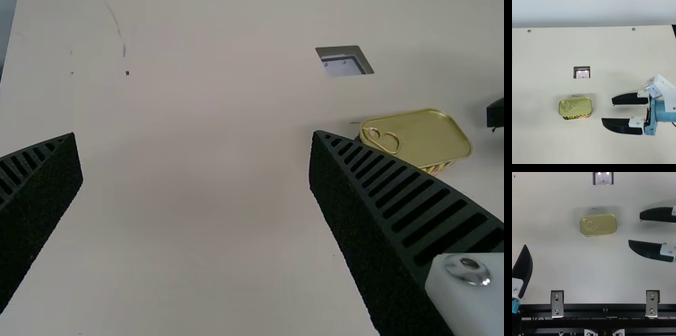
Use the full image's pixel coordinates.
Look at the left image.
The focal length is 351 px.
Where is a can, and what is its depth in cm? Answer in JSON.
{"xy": [420, 138], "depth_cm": 30.9}
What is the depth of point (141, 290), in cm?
26.4
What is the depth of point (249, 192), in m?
0.32
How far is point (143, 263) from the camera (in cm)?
27.4
